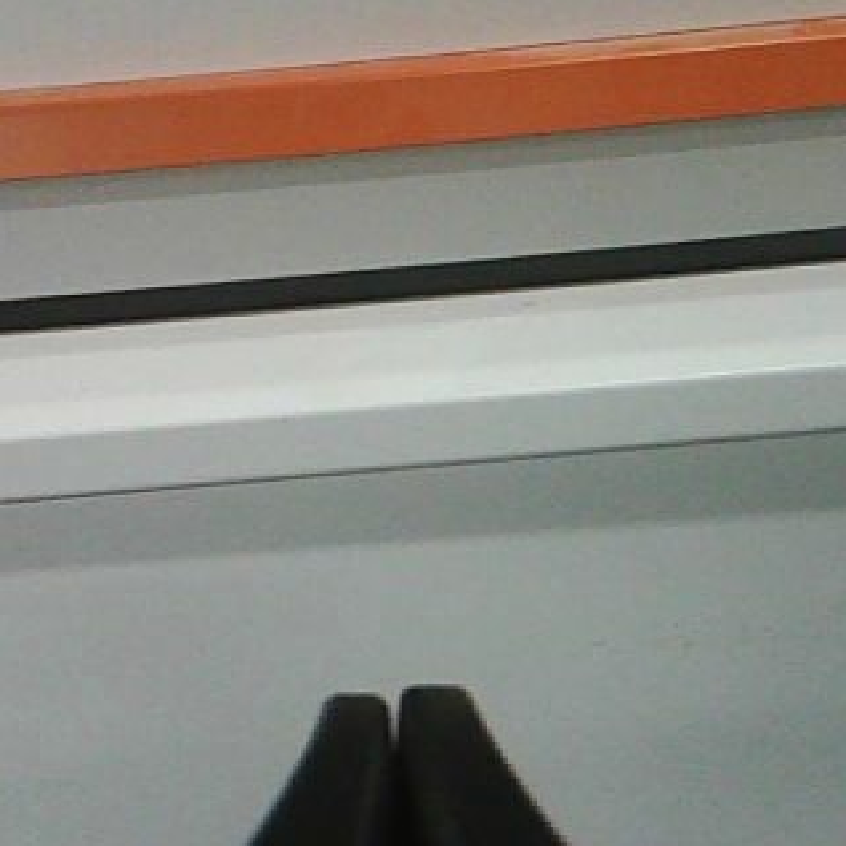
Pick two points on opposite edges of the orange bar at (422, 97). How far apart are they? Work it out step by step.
Actual size ≈ 2.4 cm
Endpoints: (419, 57), (427, 145)
Apparent size = √((427 − 419)² + (145 − 57)²) = 88 px
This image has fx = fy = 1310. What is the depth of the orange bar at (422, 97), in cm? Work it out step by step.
Distance from the camera = focal length × actual size / apparent size = 1310 × 2.4 / 88 = 35.7 cm
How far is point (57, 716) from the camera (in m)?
0.408
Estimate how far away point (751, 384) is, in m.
0.356
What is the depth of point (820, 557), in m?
0.389
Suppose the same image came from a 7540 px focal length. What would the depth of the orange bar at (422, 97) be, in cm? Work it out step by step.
Distance from the camera = focal length × actual size / apparent size = 7540 × 2.4 / 88 = 205.6 cm
